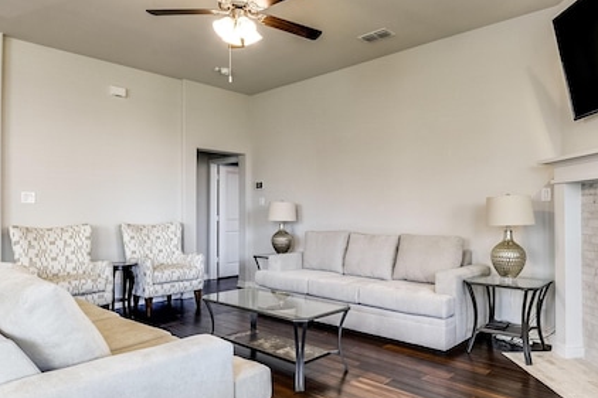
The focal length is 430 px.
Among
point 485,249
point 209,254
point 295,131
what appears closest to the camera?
point 485,249

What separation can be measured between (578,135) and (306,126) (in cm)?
343

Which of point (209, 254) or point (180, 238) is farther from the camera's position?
point (209, 254)

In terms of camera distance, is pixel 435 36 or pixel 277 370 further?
pixel 435 36

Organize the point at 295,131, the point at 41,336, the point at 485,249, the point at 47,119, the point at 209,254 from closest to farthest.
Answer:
1. the point at 41,336
2. the point at 485,249
3. the point at 47,119
4. the point at 295,131
5. the point at 209,254

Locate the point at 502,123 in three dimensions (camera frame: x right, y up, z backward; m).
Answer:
(1.93, 0.71, -3.90)

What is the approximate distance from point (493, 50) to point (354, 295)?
269cm

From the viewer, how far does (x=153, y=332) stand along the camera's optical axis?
255 cm

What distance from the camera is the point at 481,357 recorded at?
3270mm

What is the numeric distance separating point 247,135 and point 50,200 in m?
2.78

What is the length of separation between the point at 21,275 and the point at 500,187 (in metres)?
3.70

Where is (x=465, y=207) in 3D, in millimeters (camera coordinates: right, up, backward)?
(1681, -85, -4171)

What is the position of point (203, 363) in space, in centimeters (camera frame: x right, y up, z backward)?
(-36, -63, -169)

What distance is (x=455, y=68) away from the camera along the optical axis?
14.0ft

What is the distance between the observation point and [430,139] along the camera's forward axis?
449 centimetres

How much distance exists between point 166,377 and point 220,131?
518 cm

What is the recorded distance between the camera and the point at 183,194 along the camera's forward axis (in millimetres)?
6067

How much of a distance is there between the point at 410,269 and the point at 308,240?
1516 millimetres

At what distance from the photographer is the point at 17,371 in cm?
143

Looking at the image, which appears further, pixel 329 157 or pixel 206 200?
pixel 206 200

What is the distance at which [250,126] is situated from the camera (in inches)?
267

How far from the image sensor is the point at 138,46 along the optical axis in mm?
4858

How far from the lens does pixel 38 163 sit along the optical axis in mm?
5036
